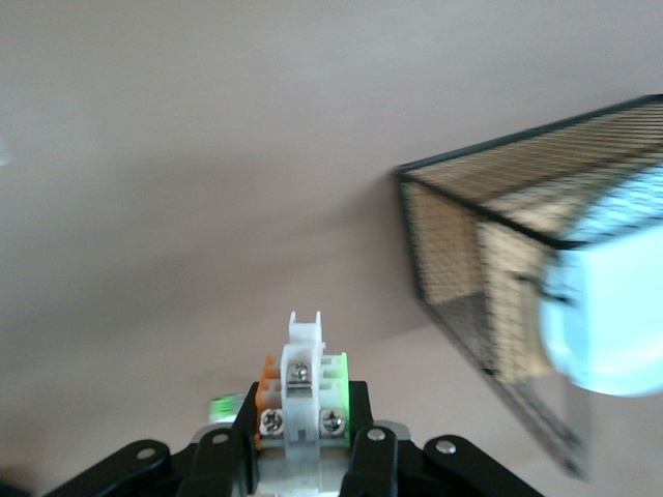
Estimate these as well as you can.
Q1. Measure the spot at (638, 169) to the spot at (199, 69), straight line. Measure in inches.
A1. I'd say 13.8 inches.

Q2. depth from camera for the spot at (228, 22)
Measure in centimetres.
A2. Estimated at 34.2 centimetres.

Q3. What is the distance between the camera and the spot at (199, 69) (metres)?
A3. Maybe 0.350 metres.

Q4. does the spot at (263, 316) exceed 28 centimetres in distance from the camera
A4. yes

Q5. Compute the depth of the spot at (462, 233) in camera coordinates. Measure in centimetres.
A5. Depth: 30.7 centimetres.

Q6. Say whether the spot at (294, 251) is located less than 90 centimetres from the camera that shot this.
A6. yes

